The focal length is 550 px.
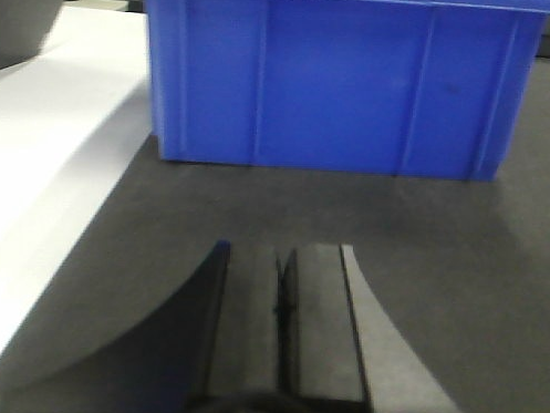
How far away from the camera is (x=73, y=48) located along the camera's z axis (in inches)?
33.38

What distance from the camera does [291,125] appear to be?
46.9 centimetres

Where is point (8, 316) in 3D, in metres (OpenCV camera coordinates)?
(-0.152, 0.062, 0.319)

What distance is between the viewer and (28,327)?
30.6 centimetres

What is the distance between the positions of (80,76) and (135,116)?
0.194 meters

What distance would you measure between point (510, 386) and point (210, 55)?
30.9 centimetres

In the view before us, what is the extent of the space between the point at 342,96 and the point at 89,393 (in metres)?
0.410

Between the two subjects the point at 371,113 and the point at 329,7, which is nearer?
the point at 329,7

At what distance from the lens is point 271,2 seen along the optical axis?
41.0 cm

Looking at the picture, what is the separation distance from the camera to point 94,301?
325mm

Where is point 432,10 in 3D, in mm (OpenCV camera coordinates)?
(123, -153, 418)

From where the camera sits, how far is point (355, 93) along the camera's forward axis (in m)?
0.455

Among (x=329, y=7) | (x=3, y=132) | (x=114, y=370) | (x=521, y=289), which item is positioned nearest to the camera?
(x=114, y=370)

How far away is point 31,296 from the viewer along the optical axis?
0.334 metres

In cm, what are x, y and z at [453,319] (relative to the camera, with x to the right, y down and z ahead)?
(10.7, 6.8, 33.8)

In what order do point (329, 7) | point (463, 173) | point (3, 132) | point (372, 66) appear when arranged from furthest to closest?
point (3, 132), point (463, 173), point (372, 66), point (329, 7)

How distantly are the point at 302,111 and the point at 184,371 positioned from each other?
400 millimetres

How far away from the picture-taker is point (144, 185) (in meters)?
0.453

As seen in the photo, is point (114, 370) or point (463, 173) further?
point (463, 173)

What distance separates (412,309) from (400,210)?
0.411ft

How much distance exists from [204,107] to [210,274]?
368 mm

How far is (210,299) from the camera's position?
0.320 feet

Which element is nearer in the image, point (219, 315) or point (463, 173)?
point (219, 315)
